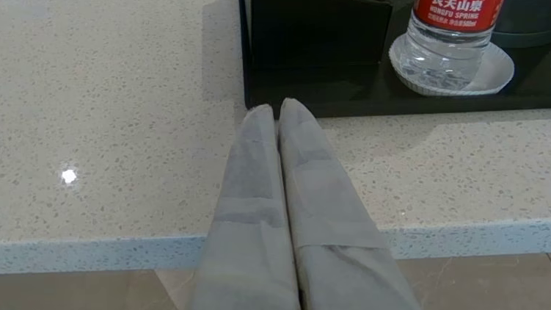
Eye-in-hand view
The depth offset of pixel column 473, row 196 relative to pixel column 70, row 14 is -167 mm.
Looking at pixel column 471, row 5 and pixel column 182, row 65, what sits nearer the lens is pixel column 471, row 5.
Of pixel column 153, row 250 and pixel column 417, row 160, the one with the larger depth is pixel column 417, row 160.
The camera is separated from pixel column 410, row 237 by 319 mm.
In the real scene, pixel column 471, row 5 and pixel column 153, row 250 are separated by 281 mm, point to point.
